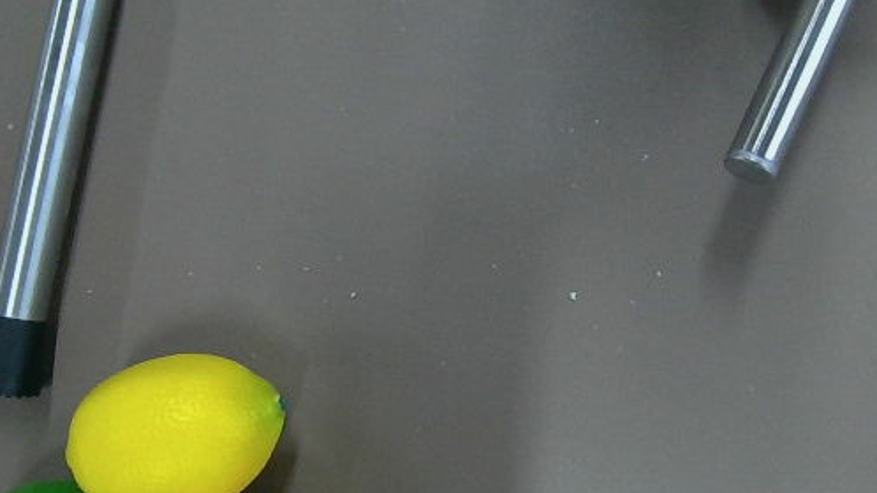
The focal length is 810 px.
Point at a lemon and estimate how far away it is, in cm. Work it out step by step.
Pixel: (171, 435)
Endpoints: (72, 470), (281, 400)
Size in the image = sqrt((281 - 72)^2 + (470 - 400)^2) = 220 px
Actual size: about 8.4 cm
Distance from the camera = focal length * actual size / size in the image = 810 * 8.4 / 220 = 30.9 cm
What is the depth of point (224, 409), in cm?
32.2
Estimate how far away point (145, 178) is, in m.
0.376
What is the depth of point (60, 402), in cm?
38.2
